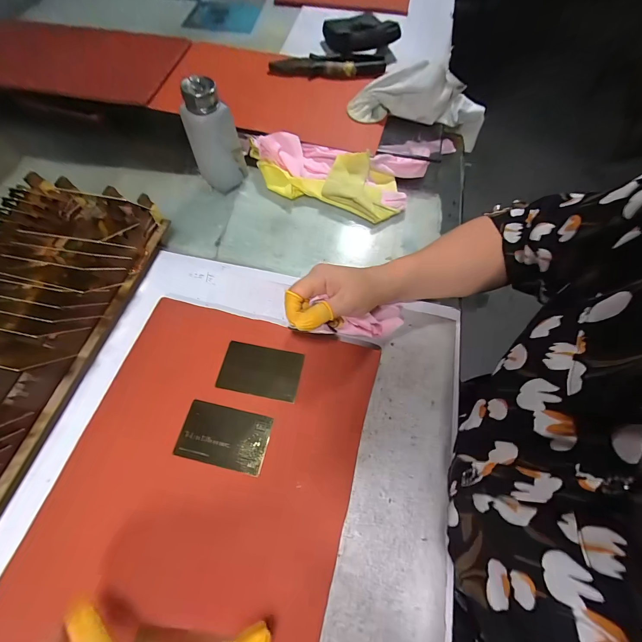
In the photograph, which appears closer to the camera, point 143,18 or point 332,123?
point 332,123

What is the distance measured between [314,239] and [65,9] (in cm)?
134.7

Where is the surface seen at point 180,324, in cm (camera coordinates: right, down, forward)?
(-16.1, 0.4, 35.1)

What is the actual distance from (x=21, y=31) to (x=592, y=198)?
1176mm

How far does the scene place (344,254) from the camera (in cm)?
40.9

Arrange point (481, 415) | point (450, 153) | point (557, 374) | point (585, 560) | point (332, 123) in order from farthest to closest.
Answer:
point (332, 123)
point (450, 153)
point (481, 415)
point (557, 374)
point (585, 560)

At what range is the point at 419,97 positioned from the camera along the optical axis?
44.5 centimetres

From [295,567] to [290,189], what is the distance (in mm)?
439

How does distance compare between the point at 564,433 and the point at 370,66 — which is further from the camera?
the point at 370,66

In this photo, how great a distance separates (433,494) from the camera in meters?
0.284

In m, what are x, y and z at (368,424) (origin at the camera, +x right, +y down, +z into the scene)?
(0.048, 0.105, 0.312)

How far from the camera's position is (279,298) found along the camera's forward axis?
37.3 centimetres

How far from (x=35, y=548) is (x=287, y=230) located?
0.414 m

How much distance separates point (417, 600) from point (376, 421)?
14.3cm

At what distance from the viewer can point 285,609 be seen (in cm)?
24.5

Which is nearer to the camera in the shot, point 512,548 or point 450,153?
point 512,548

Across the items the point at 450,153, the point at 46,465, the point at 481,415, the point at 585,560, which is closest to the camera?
the point at 585,560

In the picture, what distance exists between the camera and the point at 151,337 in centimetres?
34.6

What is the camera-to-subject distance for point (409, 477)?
0.290 m

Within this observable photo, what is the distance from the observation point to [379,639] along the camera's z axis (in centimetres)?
24.2

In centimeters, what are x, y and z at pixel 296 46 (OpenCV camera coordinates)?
(-5.2, -58.6, 65.6)

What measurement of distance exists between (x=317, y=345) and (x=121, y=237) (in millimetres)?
247

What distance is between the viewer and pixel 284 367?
32.8 centimetres
